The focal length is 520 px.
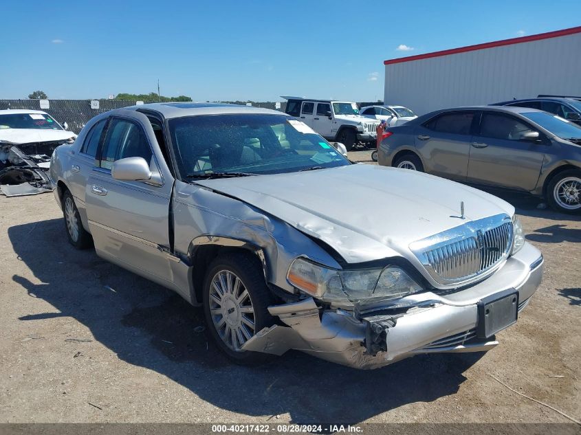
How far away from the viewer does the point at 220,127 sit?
171 inches

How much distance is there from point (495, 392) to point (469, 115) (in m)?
6.56

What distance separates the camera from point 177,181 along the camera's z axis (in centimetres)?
386

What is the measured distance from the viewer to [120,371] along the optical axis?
3.45 m

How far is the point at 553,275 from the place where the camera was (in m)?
5.07

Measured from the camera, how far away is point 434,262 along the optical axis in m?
2.97

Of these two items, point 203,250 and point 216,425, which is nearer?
point 216,425

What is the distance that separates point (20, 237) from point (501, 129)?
7304 millimetres

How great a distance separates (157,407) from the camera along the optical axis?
3.02m

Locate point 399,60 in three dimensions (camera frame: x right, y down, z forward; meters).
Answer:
(5.60, -8.03, 26.81)

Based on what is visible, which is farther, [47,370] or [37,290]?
[37,290]

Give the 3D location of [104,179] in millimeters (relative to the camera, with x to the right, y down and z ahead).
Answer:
(-1676, -340, 4711)

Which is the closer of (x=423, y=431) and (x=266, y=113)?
(x=423, y=431)

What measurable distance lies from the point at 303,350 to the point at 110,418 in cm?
115

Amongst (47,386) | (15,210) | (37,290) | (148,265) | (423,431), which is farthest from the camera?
(15,210)

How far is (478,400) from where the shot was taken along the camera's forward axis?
307 cm

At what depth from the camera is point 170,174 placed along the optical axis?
12.9 feet

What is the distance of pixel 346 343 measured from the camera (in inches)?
108

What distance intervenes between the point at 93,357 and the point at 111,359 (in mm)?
135

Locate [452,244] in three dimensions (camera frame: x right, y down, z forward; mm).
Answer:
(953, 158, 3076)

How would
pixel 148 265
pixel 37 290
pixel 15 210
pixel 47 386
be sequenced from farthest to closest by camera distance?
pixel 15 210 → pixel 37 290 → pixel 148 265 → pixel 47 386

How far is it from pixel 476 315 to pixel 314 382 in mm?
1068

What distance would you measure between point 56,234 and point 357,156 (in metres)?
11.4
